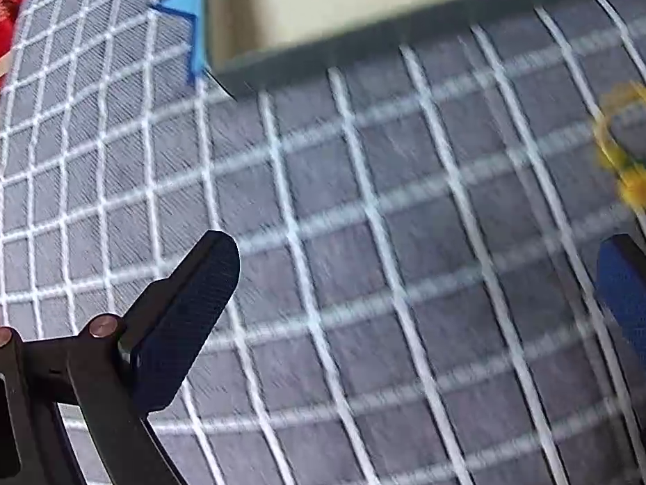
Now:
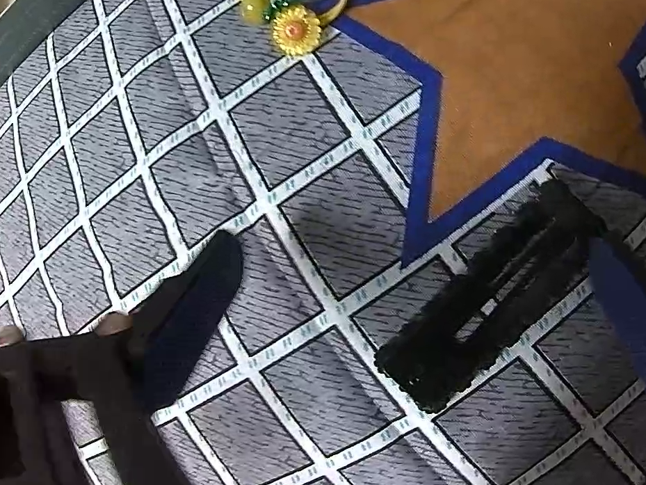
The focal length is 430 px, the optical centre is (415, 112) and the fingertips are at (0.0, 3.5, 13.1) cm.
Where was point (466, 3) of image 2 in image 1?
out of view
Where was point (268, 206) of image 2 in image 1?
[597, 322]
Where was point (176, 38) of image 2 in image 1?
[525, 153]
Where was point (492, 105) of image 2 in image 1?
out of view
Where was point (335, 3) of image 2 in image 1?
out of view
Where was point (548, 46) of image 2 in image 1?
out of view
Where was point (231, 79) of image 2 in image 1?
[577, 209]
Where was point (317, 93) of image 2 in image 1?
[643, 240]
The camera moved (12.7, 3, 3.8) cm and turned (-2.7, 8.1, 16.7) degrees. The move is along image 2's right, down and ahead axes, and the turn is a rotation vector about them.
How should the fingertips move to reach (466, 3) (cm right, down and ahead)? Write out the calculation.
In image 1: out of view, so can't triangulate
Depth by eye ≈ 15.9 cm
Right of the camera = (x - centre x) · depth / focal length = (466 - 415) · 15.9 / 430 = 1.9 cm
Down from the camera = (y - centre y) · depth / focal length = (3 - 112) · 15.9 / 430 = -4.0 cm
Offset = (right, down, depth) - fingertips = (1.9, -4.0, 15.9) - (0.0, 3.5, 13.1) = (1.9, -7.5, 2.8) cm
Is that point where the fingertips would close? no
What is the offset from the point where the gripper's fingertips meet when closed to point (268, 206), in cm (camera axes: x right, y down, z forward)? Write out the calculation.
In image 1: (597, 322)
Lens distortion: too large to triangulate
Depth by eye ≈ 13.5 cm
Right of the camera ≈ -4.9 cm
Down from the camera ≈ 3.1 cm
Offset = (right, down, depth) - fingertips = (-4.9, 3.1, 13.5) - (0.0, 3.5, 13.1) = (-4.9, -0.4, 0.4) cm
Is that point where the fingertips would close? maybe
